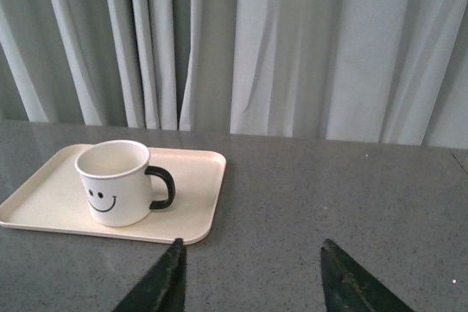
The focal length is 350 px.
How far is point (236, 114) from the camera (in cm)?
67.6
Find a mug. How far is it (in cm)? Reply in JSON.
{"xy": [123, 195], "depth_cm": 43.2}
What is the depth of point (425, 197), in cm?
52.1
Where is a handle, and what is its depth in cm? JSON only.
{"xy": [154, 171], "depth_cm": 44.4}
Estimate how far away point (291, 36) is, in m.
0.575
